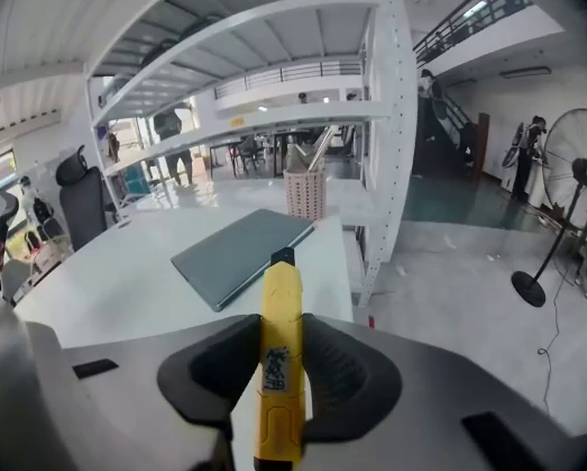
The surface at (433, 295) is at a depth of 103.1 cm.
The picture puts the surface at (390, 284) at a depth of 117.6 cm.
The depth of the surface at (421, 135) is 244.5 cm.
